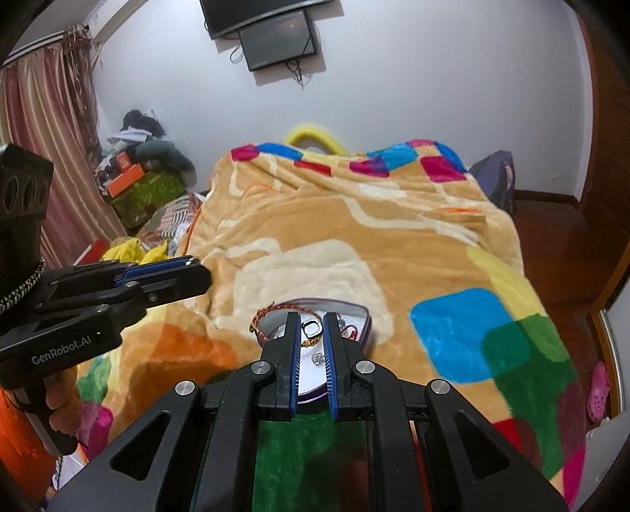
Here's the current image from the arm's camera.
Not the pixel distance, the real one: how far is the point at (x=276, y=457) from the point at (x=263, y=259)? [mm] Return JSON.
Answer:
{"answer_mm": 251}
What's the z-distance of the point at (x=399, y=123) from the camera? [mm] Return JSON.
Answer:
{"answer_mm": 1124}
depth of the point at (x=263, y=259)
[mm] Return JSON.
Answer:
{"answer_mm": 335}
